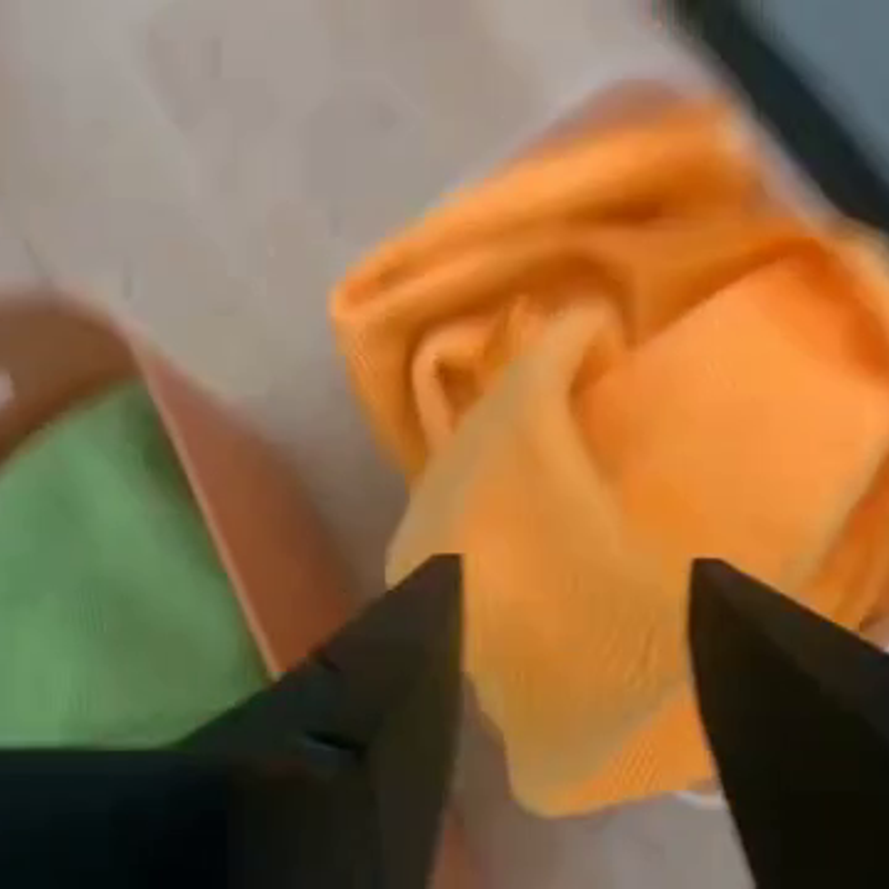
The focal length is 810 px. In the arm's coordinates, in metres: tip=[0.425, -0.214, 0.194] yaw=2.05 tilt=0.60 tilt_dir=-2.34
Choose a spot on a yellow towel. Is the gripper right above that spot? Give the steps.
Yellow towel: at (621, 262)
Spot straight below the gripper: (602, 589)
Error right in the image ≈ -0.001 m
Error up in the image ≈ 0.094 m
Image right, in the arm's axes = (cos(yaw), sin(yaw)) = (cos(2.05), sin(2.05)) = (-0.461, 0.887)
Image up, in the arm's axes = (-sin(yaw), cos(yaw)) = (-0.887, -0.461)
Move = error right · image right + error up · image up = -0.001 · (-0.461, 0.887) + 0.094 · (-0.887, -0.461) = (-0.083, -0.044) m
New position = tip + move = (0.425, -0.214) + (-0.083, -0.044) = (0.342, -0.258) m
Distance to move = √((-0.083)² + (-0.044)²) = 0.094 m
Lined up (within 0.02 m)? 0.094 ≥ 0.02, so no
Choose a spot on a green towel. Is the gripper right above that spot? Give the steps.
Green towel: at (45, 630)
Spot straight below the gripper: (602, 589)
Error right in the image ≈ -0.191 m
Error up in the image ≈ -0.010 m
Image right, in the arm's axes = (cos(yaw), sin(yaw)) = (cos(2.05), sin(2.05)) = (-0.461, 0.887)
Image up, in the arm's axes = (-sin(yaw), cos(yaw)) = (-0.887, -0.461)
Move = error right · image right + error up · image up = -0.191 · (-0.461, 0.887) + (-0.010) · (-0.887, -0.461) = (0.097, -0.165) m
New position = tip + move = (0.425, -0.214) + (0.097, -0.165) = (0.522, -0.379) m
Distance to move = √(0.097² + (-0.165)²) = 0.191 m
Lined up (within 0.02 m)? 0.191 ≥ 0.02, so no
